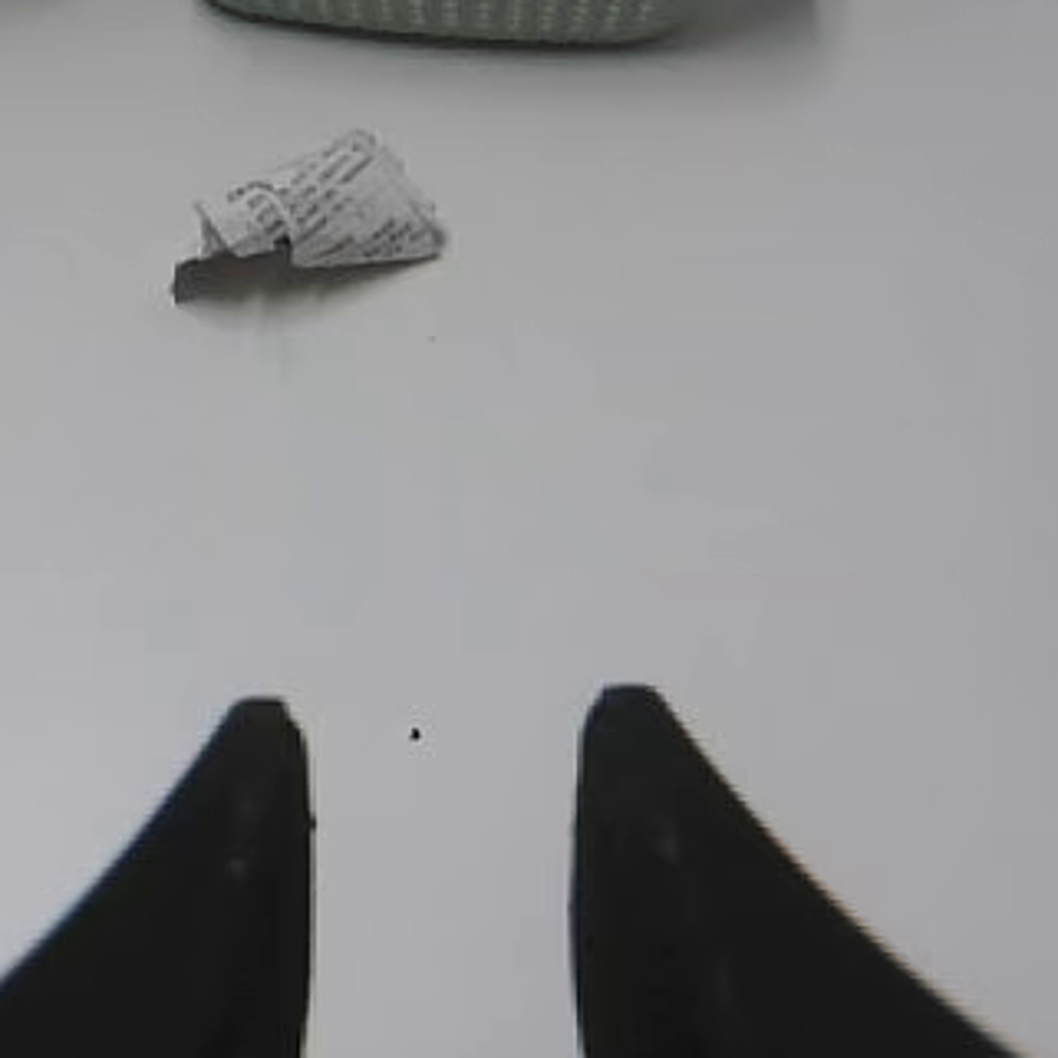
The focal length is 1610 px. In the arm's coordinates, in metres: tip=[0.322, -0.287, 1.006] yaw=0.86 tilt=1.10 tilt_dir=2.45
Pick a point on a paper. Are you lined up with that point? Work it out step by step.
Paper: pixel (304, 212)
Spot straight below the gripper: below the picture
Error right in the picture: about -0.039 m
Error up in the picture: about 0.272 m
Picture right, in the arm's axes = (cos(yaw), sin(yaw)) = (cos(0.86), sin(0.86)) = (0.652, 0.758)
Picture up, in the arm's axes = (-sin(yaw), cos(yaw)) = (-0.758, 0.652)
Move = error right * picture right + error up * picture up = -0.039 * (0.652, 0.758) + 0.272 * (-0.758, 0.652) = (-0.232, 0.148) m
Goal = tip + move = (0.322, -0.287) + (-0.232, 0.148) = (0.090, -0.139) m
Distance to move = sqrt((-0.232)^2 + 0.148^2) = 0.275 m
Lined up (within 0.02 m)? 0.275 >= 0.02, so no
